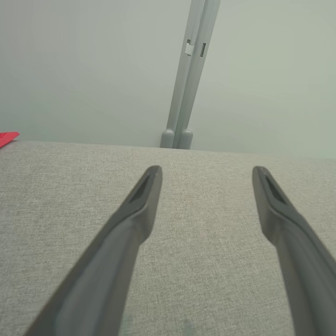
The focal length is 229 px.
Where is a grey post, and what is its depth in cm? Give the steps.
Location: (190, 70)
Endpoints: (176, 70), (201, 76)
Apparent span = sqrt((201 - 176)^2 + (76 - 70)^2) = 26 px
Physical span ≈ 6.9 cm
Distance from the camera = focal length * physical span / apparent span = 229 * 6.9 / 26 = 60.8 cm
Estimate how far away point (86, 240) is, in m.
0.194
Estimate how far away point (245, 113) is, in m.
0.752
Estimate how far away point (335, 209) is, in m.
0.335
